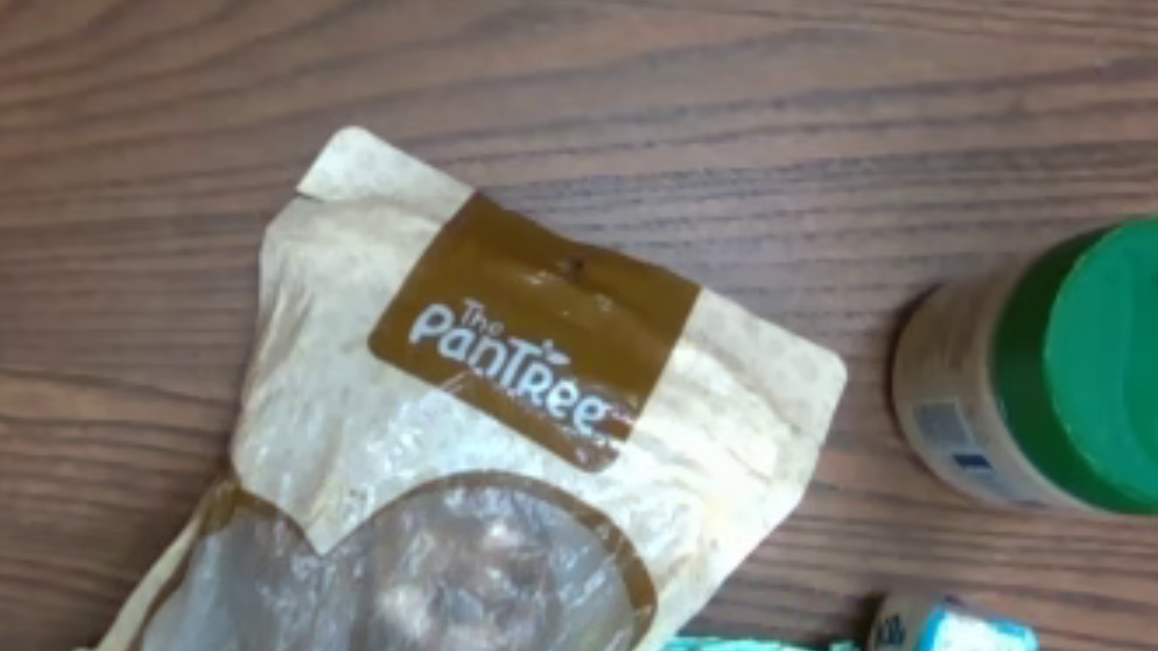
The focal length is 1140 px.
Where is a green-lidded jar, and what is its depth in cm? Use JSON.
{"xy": [1117, 376], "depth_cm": 24.1}
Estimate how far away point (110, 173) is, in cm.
33.2
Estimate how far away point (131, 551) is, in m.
0.319
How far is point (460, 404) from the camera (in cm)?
28.7
